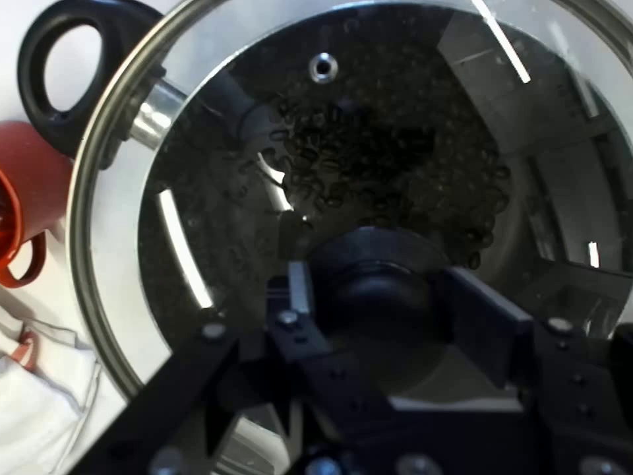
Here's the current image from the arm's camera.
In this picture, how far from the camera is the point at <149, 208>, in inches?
7.9
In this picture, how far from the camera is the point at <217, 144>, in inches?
7.7
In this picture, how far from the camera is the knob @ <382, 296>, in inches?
6.0
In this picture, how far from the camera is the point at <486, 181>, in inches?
8.1
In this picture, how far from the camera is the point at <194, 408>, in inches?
3.6
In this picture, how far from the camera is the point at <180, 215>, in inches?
8.0
